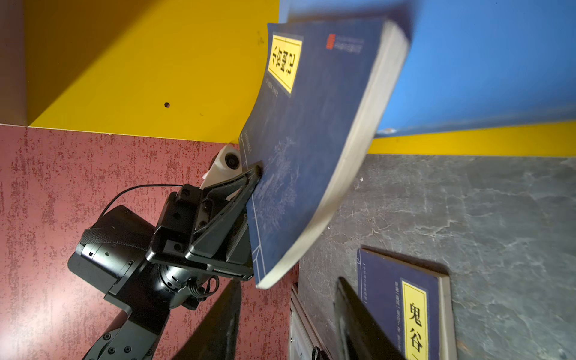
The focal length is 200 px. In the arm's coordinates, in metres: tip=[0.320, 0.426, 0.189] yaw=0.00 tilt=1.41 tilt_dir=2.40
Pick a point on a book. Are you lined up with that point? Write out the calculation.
Book: at (334, 63)
Going straight down, the gripper lands at: (538, 271)
Gap right in the picture ≈ 0.037 m, ignoring height (the point only appears left of the landing spot because of the viewpoint)
Gap up in the picture ≈ 0.090 m
Picture right, in the arm's axes = (cos(yaw), sin(yaw)) = (cos(0.00), sin(0.00)) = (1.000, 0.000)
Picture up, in the arm's axes = (-sin(yaw), cos(yaw)) = (0.000, 1.000)
Move = gap right × picture right + gap up × picture up = 0.037 × (1.000, 0.000) + 0.090 × (0.000, 1.000) = (0.037, 0.090) m
Target = tip + move = (0.320, 0.426) + (0.037, 0.090) = (0.357, 0.516) m
Length of the move = √(0.037² + 0.090²) = 0.097 m
Lined up (within 0.02 m)? 0.097 ≥ 0.02, so no
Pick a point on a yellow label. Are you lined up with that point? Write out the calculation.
Yellow label: at (285, 55)
Going straight down, the gripper lands at: (538, 271)
Gap right in the picture ≈ -0.027 m
Gap up in the picture ≈ 0.153 m
Picture right, in the arm's axes = (cos(yaw), sin(yaw)) = (cos(0.00), sin(0.00)) = (1.000, 0.000)
Picture up, in the arm's axes = (-sin(yaw), cos(yaw)) = (0.000, 1.000)
Move = gap right × picture right + gap up × picture up = -0.027 × (1.000, 0.000) + 0.153 × (0.000, 1.000) = (-0.027, 0.153) m
Target = tip + move = (0.320, 0.426) + (-0.027, 0.153) = (0.293, 0.579) m
Length of the move = √((-0.027)² + 0.153²) = 0.155 m
Lined up (within 0.02 m)? 0.155 ≥ 0.02, so no
